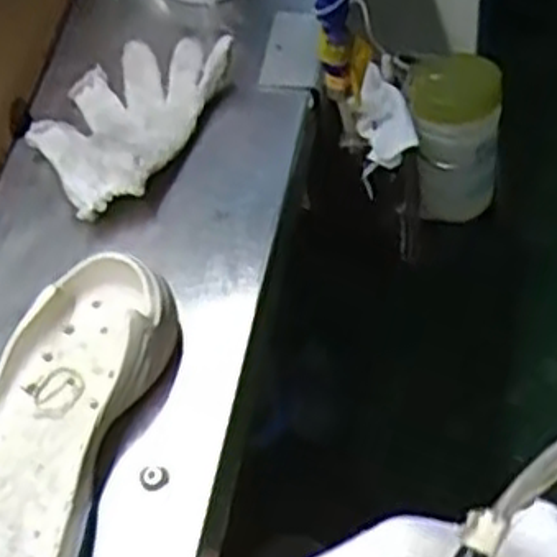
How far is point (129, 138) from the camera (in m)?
0.693
